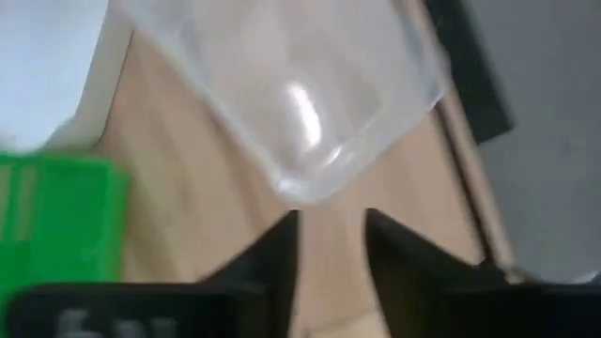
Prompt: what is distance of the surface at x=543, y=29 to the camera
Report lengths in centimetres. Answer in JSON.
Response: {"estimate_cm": 107}

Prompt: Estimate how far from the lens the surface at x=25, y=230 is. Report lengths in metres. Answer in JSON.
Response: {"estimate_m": 0.32}

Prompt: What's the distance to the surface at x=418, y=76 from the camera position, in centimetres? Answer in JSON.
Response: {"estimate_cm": 32}

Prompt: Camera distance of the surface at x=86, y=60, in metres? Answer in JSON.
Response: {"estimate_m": 0.33}

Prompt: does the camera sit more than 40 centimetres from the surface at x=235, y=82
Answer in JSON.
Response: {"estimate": false}

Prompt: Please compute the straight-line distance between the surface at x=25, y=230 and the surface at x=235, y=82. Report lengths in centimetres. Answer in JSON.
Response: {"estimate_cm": 27}

